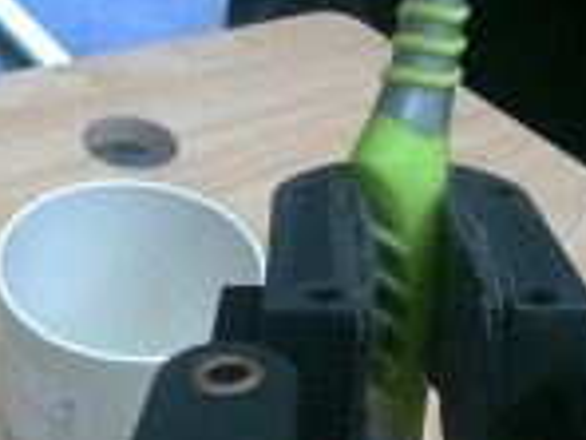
Q: What's the camera depth reading for the spot at pixel (223,124)?
[a] 146 millimetres [b] 487 millimetres [c] 266 millimetres [d] 890 millimetres
A: b
Q: What's the camera depth reading for the spot at pixel (219,53)?
[a] 2055 millimetres [b] 856 millimetres [c] 553 millimetres [d] 1327 millimetres
A: c
Q: What's the camera depth reading for the spot at pixel (17,21)?
[a] 1146 millimetres [b] 1688 millimetres [c] 2487 millimetres [d] 778 millimetres
A: b
Q: What's the camera depth reading for the spot at pixel (112,89)?
[a] 231 millimetres [b] 490 millimetres [c] 337 millimetres [d] 714 millimetres
A: b
Q: What's the camera depth reading for the spot at pixel (492,255)?
[a] 46 millimetres [b] 87 millimetres [c] 24 millimetres
A: b
